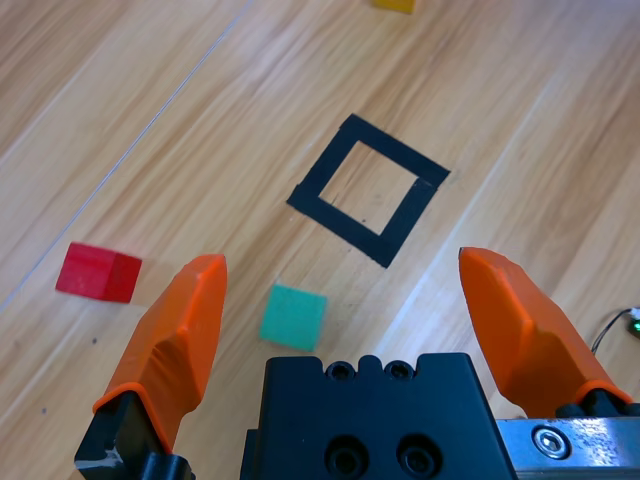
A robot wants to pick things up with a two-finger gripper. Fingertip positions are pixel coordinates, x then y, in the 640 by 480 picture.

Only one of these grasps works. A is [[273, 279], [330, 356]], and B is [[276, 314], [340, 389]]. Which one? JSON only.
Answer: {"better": "A", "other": "finger_hits_object"}

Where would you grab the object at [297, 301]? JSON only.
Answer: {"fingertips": [[259, 308], [337, 329]]}

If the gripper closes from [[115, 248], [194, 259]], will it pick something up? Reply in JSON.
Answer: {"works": false, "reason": "finger_hits_object"}

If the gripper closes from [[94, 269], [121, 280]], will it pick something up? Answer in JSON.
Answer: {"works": false, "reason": "too_narrow"}

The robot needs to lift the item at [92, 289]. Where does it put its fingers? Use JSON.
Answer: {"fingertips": [[71, 306], [144, 245]]}

